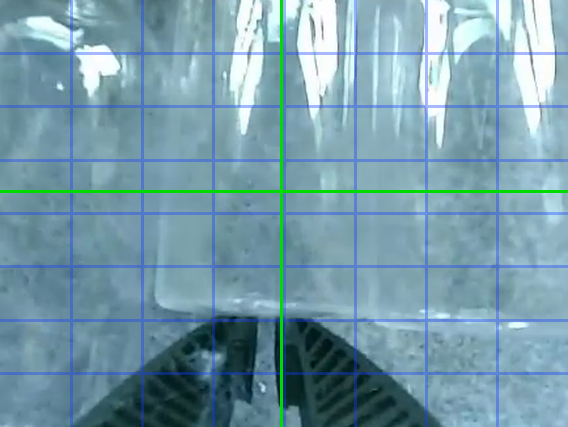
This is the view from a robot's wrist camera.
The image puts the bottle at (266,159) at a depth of 14cm.
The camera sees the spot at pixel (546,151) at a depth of 14cm.
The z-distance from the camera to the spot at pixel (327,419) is 9cm.
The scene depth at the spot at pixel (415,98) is 14cm.
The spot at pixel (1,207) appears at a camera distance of 14cm.
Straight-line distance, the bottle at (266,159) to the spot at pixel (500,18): 7cm.
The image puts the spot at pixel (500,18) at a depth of 14cm.
